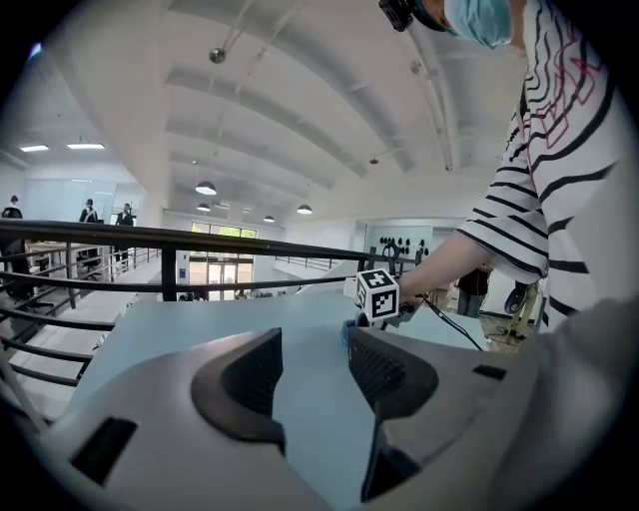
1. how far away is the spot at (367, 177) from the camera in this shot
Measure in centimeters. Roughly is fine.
Approximately 480 cm.
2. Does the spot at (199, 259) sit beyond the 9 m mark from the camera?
No
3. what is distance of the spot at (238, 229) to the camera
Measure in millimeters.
6396 mm.
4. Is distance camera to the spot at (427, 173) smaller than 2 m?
No
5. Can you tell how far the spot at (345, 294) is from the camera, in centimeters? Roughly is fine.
The spot at (345, 294) sits about 85 cm away.
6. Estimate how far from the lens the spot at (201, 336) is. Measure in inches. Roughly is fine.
It's roughly 12 in from the lens.
